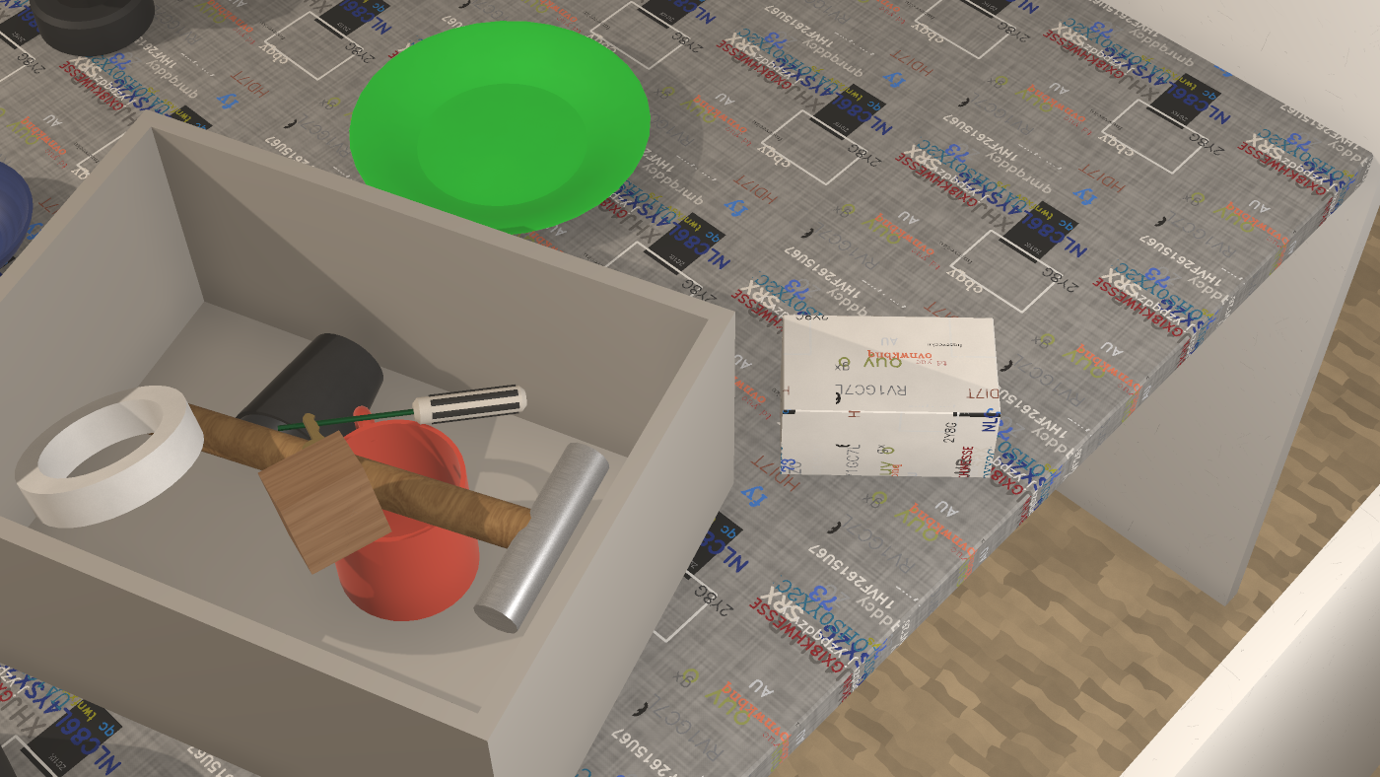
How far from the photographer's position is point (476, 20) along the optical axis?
1586mm

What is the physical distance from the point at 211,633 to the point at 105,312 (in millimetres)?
315

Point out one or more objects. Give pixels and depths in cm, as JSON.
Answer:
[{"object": "screwdriver", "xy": [448, 407], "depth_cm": 123.2}]

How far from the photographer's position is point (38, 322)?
4.067 feet

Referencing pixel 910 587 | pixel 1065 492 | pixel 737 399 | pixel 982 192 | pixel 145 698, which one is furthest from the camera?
pixel 1065 492

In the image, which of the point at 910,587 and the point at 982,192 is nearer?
the point at 910,587

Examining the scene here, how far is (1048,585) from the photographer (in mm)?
1978

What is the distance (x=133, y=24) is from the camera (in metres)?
1.560

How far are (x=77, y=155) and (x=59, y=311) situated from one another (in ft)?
0.930

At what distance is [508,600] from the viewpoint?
1108mm

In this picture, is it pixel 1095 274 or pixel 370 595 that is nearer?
pixel 370 595

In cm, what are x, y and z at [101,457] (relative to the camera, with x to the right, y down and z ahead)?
(-37.8, 4.4, 133.5)

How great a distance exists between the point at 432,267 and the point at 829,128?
1.231 ft

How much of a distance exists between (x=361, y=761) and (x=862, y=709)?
2.818 feet

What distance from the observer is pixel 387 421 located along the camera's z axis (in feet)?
4.073

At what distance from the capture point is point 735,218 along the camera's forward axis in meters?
1.459

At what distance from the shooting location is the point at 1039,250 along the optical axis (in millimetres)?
1437

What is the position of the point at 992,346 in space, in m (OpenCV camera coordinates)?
(0.189, -0.026, 1.299)
